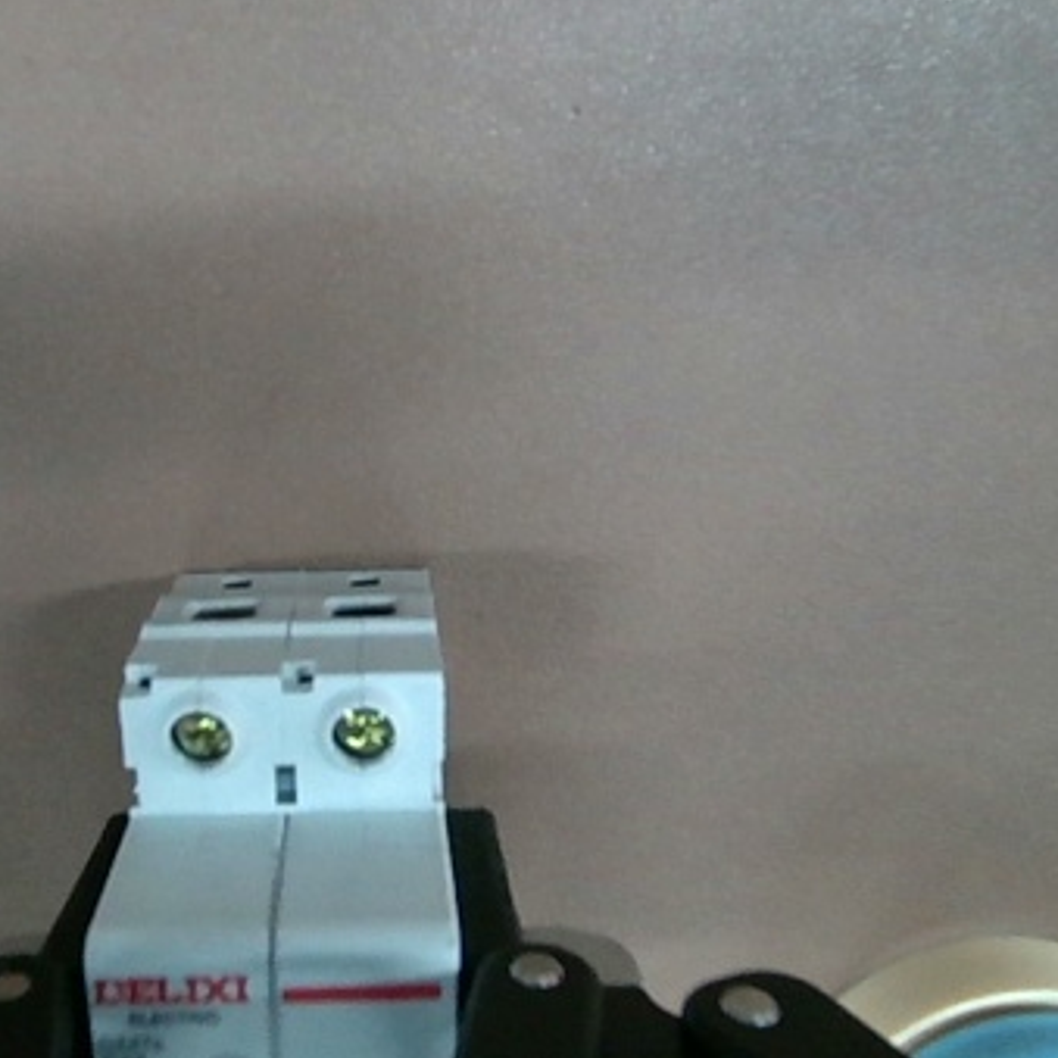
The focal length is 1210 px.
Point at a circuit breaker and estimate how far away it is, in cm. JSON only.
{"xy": [279, 931], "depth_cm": 11.8}
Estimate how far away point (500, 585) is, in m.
0.173
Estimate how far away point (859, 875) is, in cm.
18.3
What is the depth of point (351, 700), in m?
0.135
